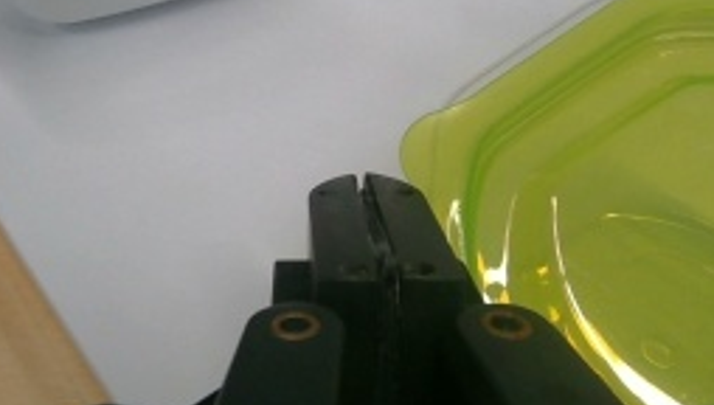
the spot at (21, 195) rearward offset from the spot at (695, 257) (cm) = 3.9
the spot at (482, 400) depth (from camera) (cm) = 6.4
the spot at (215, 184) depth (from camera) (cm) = 18.2
